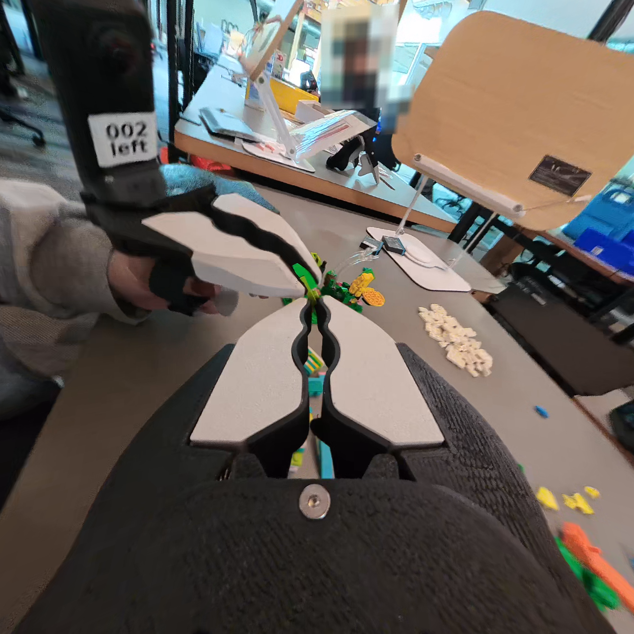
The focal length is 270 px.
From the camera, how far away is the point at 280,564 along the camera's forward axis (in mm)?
42

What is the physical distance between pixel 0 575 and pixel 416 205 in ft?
2.962

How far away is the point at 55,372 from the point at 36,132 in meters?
2.772

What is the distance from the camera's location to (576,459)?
30.1 cm

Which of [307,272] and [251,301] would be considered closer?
[307,272]

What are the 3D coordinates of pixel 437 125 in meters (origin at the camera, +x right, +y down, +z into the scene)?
(0.216, -0.342, 0.477)

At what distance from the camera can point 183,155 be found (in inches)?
22.90

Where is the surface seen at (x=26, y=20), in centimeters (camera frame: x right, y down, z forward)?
(-361.9, -368.5, 331.1)

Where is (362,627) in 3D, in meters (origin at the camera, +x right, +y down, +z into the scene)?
(0.006, 0.043, 0.037)

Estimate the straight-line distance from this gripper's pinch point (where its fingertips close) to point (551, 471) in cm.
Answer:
32.2

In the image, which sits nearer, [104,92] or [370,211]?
[104,92]

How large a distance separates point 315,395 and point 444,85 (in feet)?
1.869

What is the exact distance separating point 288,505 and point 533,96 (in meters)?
0.631

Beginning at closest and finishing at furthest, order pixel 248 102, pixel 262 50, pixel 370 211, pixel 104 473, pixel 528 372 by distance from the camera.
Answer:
pixel 104 473 → pixel 528 372 → pixel 262 50 → pixel 370 211 → pixel 248 102

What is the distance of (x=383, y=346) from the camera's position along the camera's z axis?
0.309 ft

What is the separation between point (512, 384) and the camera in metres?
0.365

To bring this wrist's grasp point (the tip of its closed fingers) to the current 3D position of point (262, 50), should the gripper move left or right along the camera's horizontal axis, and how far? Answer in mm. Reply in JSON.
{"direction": "left", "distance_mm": 90}

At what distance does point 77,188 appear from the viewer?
161.1 cm

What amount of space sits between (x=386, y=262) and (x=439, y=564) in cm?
51.0

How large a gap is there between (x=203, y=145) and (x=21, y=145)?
86.89 inches

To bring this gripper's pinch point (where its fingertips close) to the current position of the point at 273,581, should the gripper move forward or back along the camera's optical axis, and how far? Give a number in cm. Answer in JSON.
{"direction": "back", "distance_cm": 10.4}

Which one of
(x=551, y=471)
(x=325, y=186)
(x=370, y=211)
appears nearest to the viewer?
(x=551, y=471)

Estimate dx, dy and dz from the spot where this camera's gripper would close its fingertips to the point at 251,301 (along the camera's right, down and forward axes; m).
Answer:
(-0.074, -0.010, 0.158)

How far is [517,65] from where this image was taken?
1.374 ft

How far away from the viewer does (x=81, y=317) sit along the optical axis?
0.227 m

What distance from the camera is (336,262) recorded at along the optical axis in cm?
44.8

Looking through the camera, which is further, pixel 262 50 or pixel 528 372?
pixel 262 50
